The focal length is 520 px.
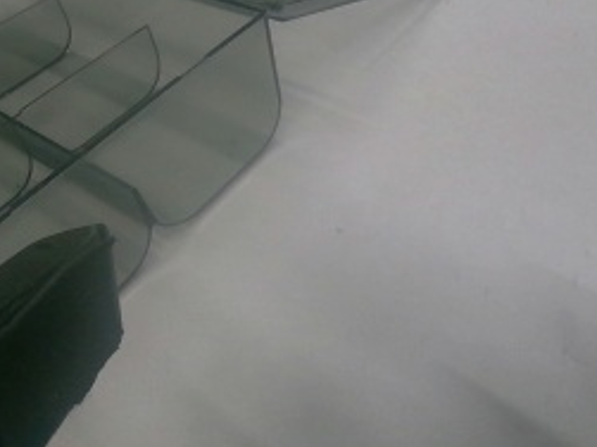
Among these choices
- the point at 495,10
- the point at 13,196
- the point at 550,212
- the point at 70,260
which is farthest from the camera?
the point at 495,10

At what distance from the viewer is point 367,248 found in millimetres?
147

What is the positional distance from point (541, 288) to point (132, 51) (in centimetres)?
15.8

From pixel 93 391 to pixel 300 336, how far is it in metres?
0.05

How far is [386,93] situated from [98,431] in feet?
0.46

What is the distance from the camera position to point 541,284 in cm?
13.2

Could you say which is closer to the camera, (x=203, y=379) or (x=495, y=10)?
(x=203, y=379)

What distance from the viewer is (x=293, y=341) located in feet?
0.43

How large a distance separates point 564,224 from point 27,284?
135mm

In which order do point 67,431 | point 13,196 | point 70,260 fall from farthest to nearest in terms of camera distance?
point 13,196 → point 67,431 → point 70,260

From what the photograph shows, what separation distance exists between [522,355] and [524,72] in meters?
0.11

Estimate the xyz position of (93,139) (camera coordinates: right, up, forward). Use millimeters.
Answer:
(-47, 20, 123)

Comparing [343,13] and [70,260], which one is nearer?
[70,260]

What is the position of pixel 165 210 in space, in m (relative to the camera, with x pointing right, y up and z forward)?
(-0.038, 0.004, 0.152)

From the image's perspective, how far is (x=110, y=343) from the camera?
0.08m

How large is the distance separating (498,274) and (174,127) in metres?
0.10

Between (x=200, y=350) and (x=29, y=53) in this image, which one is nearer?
(x=200, y=350)

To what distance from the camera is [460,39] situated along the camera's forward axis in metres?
0.21

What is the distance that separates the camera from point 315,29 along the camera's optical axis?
0.22 metres

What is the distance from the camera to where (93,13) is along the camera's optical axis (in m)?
0.21

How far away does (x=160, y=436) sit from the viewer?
0.12 m

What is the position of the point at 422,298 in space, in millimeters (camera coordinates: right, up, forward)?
(33, -20, 135)

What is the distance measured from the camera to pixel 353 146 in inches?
6.85
